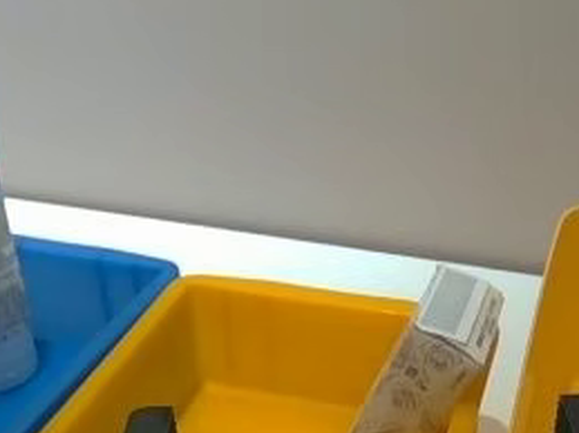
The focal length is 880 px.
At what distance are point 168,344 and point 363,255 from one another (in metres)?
0.214

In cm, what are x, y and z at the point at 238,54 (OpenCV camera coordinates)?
(-3.3, -10.4, 59.5)

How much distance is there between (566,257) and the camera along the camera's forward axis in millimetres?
429

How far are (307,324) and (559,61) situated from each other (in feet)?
0.705

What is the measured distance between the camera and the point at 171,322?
0.456m

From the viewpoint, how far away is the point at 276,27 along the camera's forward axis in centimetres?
57.5

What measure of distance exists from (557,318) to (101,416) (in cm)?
22.5

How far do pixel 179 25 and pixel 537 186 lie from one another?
0.840ft

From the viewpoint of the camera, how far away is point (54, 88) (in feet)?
2.189

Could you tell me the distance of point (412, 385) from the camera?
1.243 ft

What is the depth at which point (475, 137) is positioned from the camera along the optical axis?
55.9 cm

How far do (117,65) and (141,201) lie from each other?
109 mm

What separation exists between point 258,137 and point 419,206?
0.397 ft

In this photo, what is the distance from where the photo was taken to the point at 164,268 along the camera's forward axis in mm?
485

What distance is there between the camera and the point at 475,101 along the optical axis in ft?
1.794

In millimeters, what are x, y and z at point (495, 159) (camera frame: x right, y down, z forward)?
(131, -35, 562)

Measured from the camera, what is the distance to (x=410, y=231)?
24.20 inches

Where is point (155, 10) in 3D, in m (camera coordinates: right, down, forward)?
(-0.087, -0.134, 0.603)
